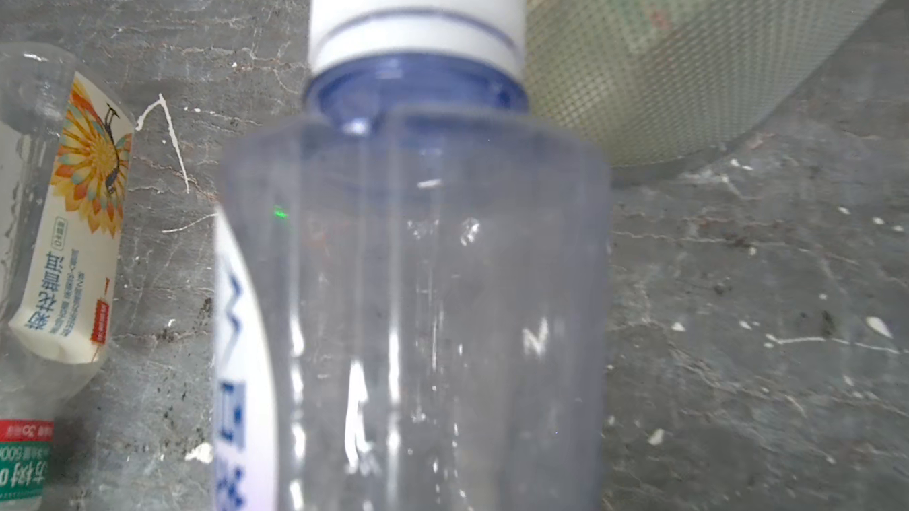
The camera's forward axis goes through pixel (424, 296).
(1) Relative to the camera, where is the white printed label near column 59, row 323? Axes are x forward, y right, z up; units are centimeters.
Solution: (18.2, -13.7, -0.7)
